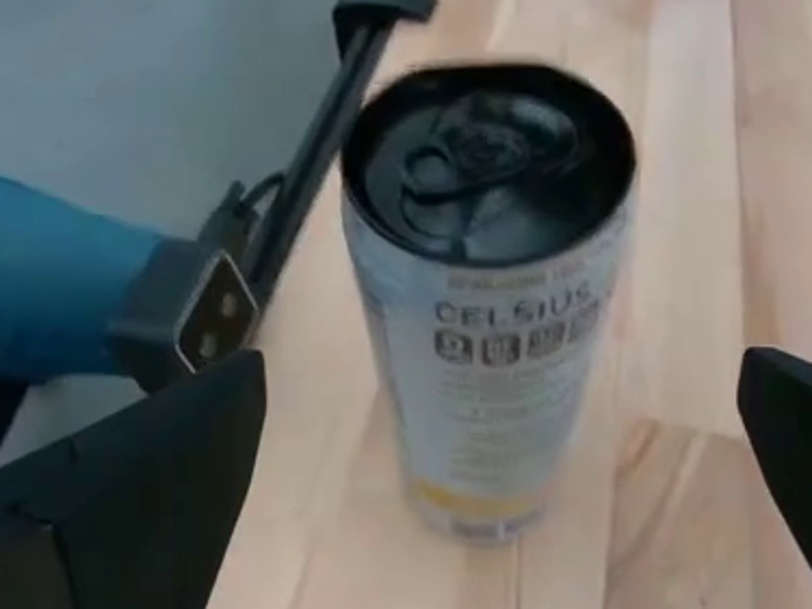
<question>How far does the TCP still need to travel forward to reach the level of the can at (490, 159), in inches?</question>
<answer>1.3in ahead.</answer>
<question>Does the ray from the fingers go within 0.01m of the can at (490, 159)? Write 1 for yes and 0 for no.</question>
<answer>0</answer>
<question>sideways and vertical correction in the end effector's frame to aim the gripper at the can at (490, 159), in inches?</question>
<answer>Move 0.1in to the left and 1.0in up.</answer>
